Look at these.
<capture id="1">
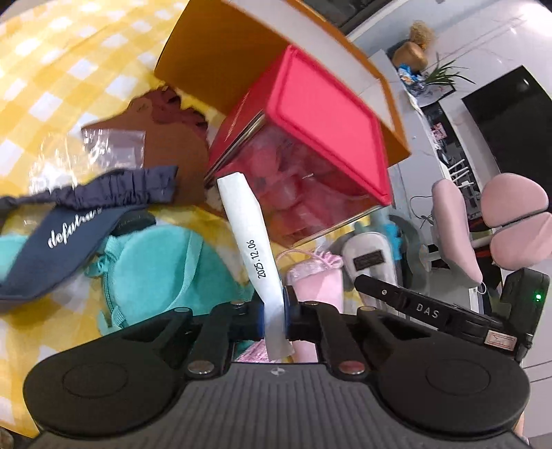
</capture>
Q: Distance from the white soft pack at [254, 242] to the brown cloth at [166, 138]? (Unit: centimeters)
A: 14.5
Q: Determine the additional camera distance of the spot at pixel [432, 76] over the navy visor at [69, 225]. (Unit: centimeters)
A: 142.4
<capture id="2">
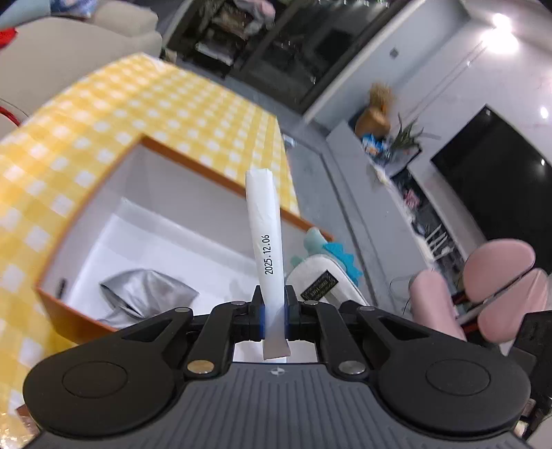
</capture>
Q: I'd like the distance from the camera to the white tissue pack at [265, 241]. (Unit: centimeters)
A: 11.4
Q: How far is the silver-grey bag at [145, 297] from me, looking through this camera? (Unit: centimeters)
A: 23.8
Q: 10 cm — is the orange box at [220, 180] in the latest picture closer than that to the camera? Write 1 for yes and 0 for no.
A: 0
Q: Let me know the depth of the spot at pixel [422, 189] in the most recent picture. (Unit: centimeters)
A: 171.5
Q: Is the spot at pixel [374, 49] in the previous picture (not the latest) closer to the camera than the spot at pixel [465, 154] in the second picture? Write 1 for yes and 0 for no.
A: 0
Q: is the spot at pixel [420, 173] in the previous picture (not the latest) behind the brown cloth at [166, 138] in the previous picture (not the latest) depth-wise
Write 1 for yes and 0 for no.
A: 1
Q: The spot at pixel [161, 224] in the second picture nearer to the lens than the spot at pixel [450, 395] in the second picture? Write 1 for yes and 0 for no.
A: 0
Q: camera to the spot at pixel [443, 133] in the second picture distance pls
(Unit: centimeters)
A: 161.5
